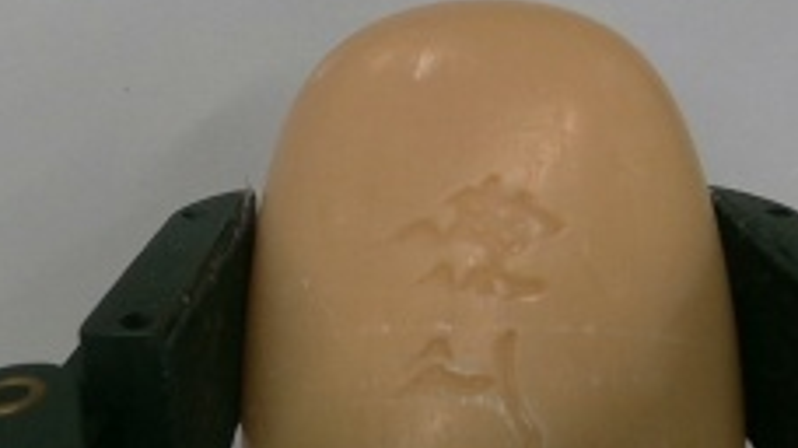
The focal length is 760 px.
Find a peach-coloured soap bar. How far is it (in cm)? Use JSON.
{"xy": [495, 442], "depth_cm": 6.7}
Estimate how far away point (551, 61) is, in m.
0.083
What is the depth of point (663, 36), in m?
0.168
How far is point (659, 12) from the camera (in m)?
0.171
